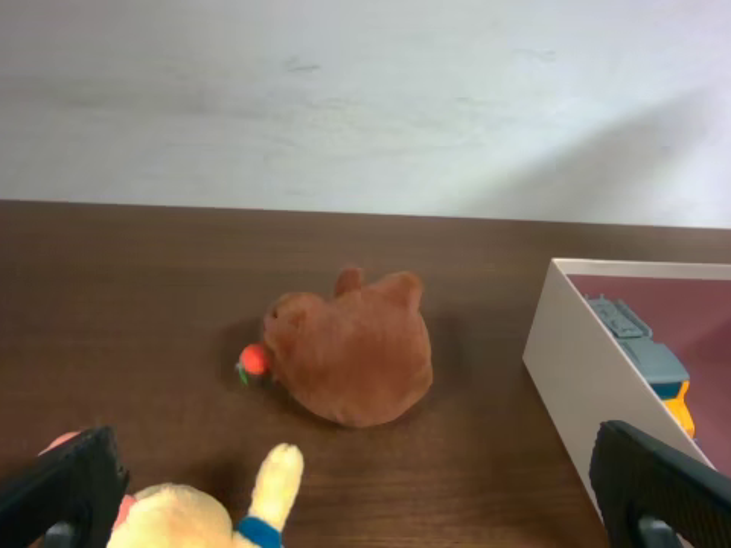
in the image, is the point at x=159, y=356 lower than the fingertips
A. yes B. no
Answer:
B
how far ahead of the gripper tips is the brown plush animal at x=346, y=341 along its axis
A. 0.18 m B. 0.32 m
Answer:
A
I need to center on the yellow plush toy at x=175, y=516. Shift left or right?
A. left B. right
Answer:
A
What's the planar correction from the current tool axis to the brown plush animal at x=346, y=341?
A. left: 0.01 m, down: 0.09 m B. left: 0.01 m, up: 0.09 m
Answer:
A
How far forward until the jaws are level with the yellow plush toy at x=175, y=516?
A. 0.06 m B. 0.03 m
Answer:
A
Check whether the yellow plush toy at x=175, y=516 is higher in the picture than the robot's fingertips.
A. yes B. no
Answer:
B
